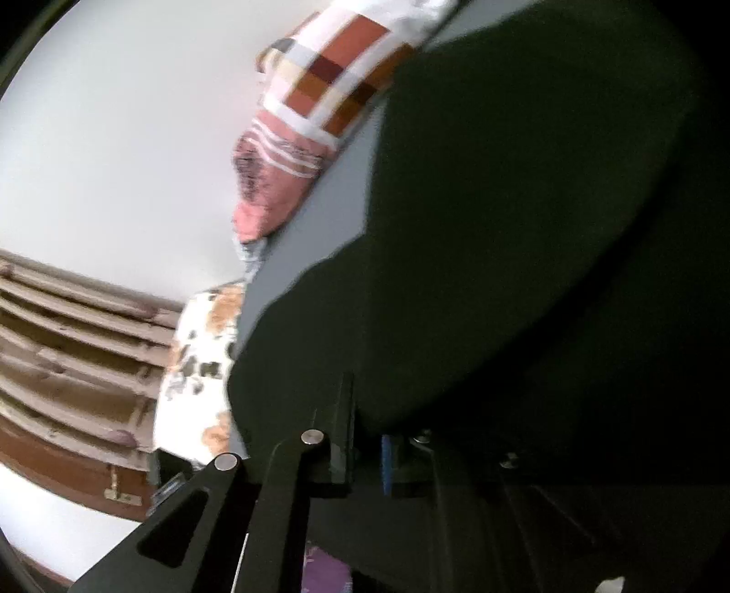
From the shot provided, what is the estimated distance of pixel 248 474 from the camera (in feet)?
0.222

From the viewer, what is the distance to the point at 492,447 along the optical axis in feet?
0.232

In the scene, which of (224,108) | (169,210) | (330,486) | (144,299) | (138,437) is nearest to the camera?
(330,486)

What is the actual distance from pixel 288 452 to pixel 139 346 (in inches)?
47.53

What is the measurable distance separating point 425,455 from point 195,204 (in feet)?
2.640

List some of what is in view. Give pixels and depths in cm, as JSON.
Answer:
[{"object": "patterned white cloth", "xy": [200, 365], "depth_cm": 74.8}]

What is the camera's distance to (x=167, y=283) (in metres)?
0.919

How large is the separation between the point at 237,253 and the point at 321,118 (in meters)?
0.637

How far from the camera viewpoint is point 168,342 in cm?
95.9

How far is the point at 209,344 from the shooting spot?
2.562ft

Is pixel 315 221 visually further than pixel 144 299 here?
No

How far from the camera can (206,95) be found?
1.246ft

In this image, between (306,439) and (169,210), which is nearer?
(306,439)

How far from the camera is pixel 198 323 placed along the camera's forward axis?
33.49 inches

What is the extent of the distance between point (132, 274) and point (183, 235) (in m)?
0.385

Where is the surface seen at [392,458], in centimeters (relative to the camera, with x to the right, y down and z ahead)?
(0.9, 4.5, 7.5)

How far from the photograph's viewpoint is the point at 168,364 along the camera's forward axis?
790 mm

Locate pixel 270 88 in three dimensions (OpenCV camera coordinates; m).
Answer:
(-0.136, -0.324, 0.305)
